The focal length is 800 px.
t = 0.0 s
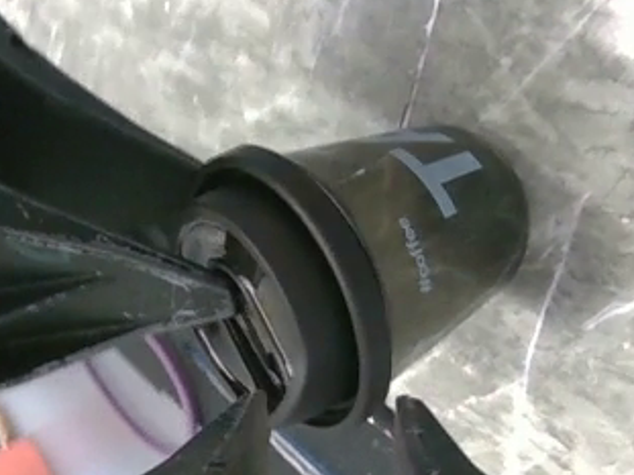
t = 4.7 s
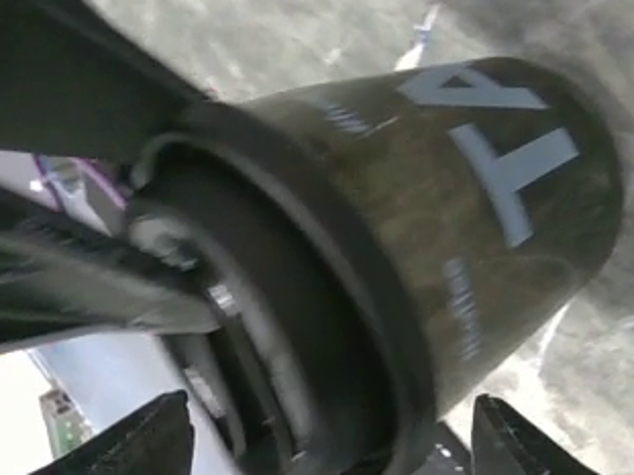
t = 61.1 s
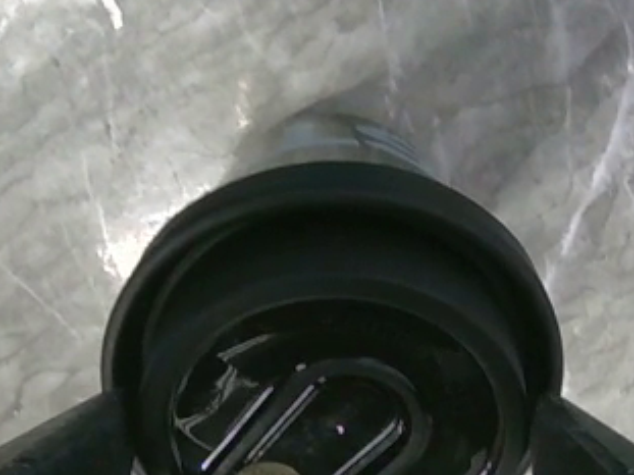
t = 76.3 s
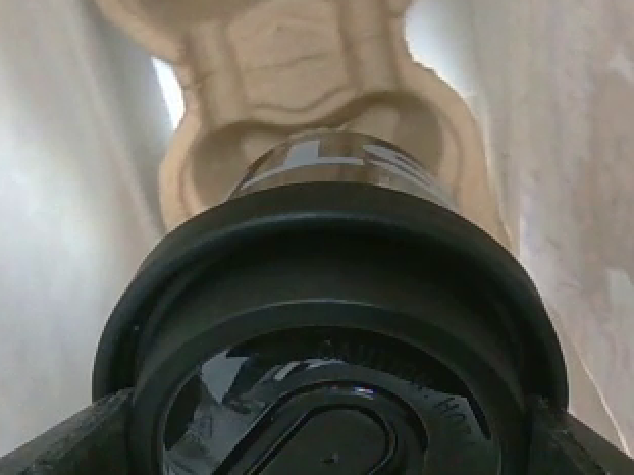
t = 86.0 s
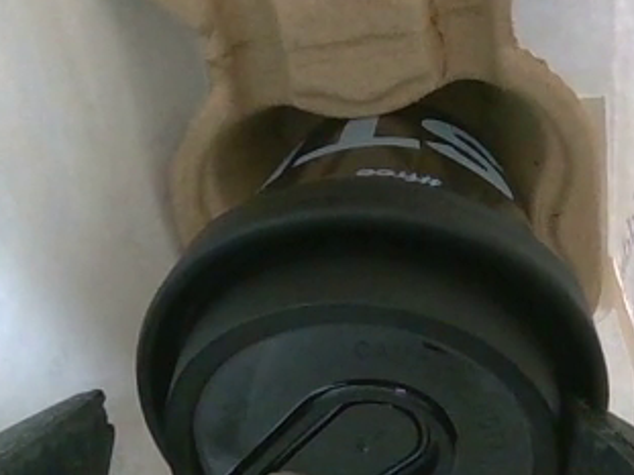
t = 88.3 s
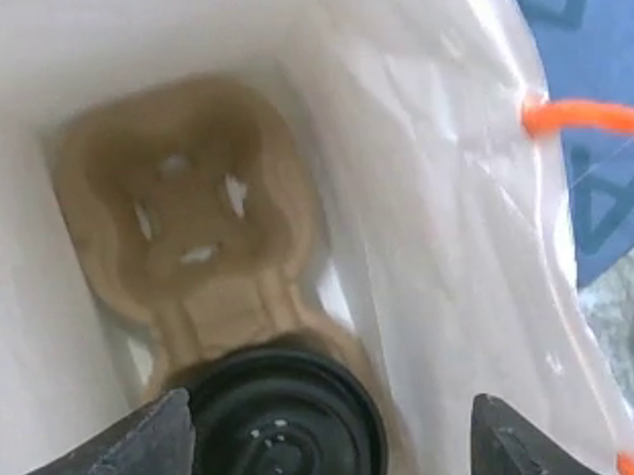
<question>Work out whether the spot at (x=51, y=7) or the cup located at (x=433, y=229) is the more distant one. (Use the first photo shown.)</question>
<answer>The spot at (x=51, y=7)</answer>
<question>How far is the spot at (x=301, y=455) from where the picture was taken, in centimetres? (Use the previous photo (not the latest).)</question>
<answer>Approximately 14.0 centimeters</answer>
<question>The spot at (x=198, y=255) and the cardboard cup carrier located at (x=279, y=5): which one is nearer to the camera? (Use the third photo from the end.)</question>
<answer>The spot at (x=198, y=255)</answer>
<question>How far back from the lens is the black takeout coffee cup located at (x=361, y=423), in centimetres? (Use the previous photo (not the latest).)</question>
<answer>Approximately 13.6 centimeters</answer>
